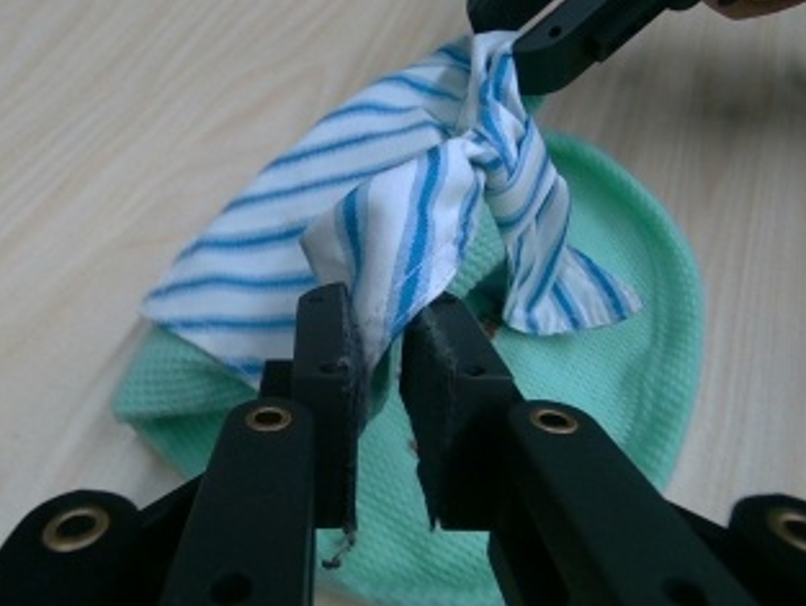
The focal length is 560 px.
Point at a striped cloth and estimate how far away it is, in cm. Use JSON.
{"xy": [356, 212], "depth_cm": 9.8}
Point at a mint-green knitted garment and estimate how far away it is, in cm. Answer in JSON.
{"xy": [616, 370], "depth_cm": 17.7}
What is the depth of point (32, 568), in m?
0.051
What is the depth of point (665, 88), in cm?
26.1
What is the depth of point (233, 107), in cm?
23.1
